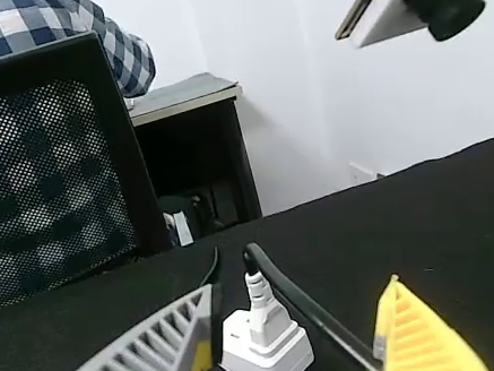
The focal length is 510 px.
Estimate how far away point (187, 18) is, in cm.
157.5
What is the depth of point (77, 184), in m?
0.555
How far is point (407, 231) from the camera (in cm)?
33.8
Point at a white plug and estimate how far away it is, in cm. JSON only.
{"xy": [266, 346], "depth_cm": 22.4}
